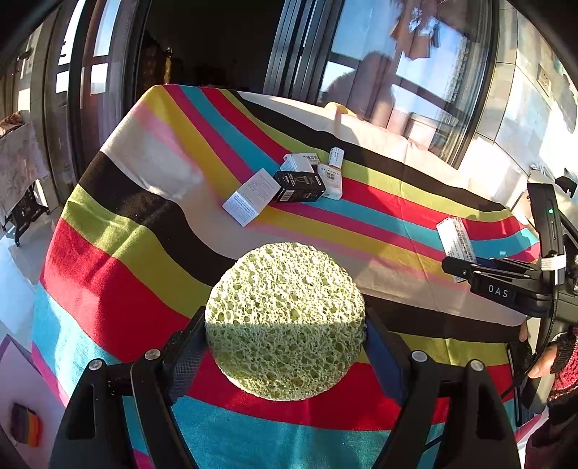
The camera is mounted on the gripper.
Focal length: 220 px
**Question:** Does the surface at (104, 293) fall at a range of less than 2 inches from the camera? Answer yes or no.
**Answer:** no

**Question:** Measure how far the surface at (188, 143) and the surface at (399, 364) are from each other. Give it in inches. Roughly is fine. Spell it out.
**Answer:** twelve inches

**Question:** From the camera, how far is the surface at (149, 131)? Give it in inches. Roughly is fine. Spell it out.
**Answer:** eight inches

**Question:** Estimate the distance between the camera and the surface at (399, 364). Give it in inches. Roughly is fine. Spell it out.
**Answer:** three inches

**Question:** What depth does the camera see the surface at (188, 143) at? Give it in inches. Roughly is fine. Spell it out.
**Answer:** nine inches

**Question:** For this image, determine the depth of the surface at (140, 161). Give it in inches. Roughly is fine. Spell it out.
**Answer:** eight inches

